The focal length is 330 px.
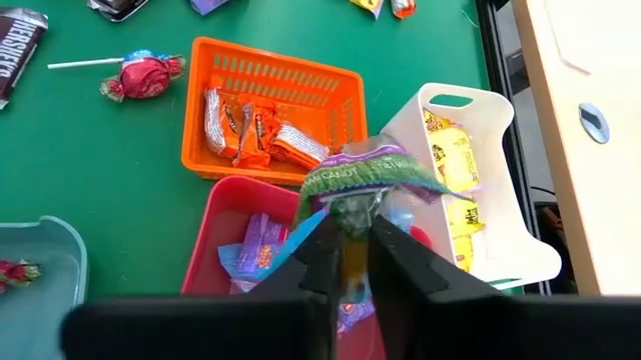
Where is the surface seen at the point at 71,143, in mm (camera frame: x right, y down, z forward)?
(-192, -28, 250)

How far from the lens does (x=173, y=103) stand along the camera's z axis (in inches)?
11.43

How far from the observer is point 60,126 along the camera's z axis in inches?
9.84

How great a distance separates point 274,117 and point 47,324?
0.749ft

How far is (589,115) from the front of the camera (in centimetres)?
53.4

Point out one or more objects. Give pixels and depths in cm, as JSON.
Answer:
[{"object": "red bin", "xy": [222, 217], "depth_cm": 27.6}, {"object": "purple-and-green wrapped candy", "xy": [373, 175], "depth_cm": 10.5}]

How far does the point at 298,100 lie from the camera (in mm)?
328

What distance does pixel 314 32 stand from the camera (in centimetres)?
38.3

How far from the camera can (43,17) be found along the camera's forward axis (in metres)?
0.262

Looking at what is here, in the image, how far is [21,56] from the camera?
0.808 ft

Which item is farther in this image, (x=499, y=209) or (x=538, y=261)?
(x=499, y=209)

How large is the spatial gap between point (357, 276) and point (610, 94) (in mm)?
739

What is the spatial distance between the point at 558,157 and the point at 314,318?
1.867 feet

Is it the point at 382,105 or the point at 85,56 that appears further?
the point at 382,105

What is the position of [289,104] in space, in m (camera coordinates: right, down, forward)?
(-0.030, -0.075, 0.329)

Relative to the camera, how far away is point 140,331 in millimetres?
35

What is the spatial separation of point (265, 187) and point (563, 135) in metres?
0.486
